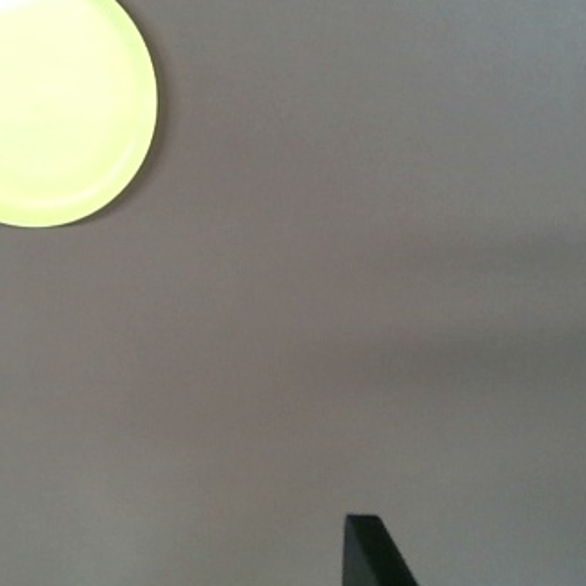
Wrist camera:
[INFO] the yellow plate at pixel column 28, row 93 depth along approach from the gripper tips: 14.5in
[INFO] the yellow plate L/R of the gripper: left
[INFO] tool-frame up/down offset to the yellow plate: 6.0in up
